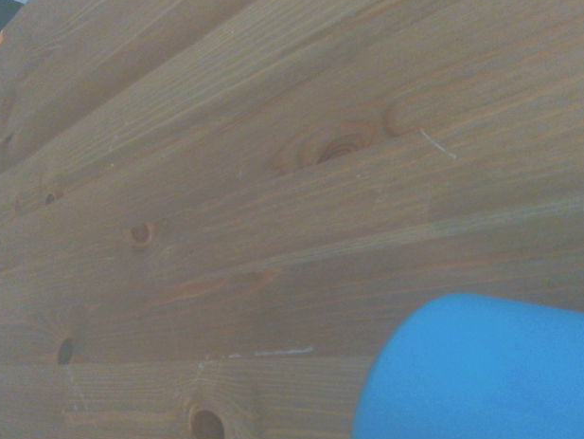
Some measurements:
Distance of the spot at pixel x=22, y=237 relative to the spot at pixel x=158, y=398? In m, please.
0.266 meters
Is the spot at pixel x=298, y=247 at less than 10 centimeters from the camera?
no
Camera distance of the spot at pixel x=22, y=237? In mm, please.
542 millimeters
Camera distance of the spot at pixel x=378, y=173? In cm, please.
25.5 centimeters
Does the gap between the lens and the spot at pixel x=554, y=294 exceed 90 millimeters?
yes
